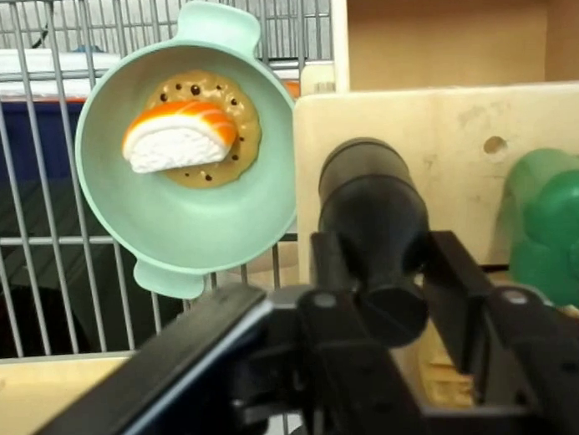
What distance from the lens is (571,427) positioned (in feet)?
0.272

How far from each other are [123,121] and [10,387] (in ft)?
0.683

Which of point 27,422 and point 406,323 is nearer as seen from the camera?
point 406,323

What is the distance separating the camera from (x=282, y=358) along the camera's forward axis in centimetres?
11.9

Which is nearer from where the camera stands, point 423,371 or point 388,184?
point 388,184

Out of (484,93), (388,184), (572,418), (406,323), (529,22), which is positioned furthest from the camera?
(529,22)

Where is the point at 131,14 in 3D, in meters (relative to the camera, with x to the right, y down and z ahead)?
(-0.248, -0.319, 0.956)

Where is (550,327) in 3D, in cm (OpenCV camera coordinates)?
(4.9, 2.1, 11.6)

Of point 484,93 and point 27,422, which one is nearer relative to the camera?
point 484,93

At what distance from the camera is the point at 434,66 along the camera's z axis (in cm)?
31.6

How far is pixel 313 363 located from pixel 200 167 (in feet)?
0.812

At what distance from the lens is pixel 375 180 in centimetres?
18.5

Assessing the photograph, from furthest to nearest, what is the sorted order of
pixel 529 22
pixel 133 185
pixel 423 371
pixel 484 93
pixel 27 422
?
pixel 27 422, pixel 133 185, pixel 529 22, pixel 423 371, pixel 484 93

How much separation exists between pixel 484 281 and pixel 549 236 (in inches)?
2.36

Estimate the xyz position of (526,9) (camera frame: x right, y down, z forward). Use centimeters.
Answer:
(11.8, -10.3, 30.5)

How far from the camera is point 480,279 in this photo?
0.140m

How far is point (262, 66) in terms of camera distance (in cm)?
28.5

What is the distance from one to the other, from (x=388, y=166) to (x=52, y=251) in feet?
1.189

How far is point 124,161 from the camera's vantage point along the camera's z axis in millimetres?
330

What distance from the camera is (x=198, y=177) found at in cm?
34.1

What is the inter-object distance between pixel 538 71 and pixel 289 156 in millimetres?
135

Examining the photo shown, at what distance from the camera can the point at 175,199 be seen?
0.350m

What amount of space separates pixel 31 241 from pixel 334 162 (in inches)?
9.78
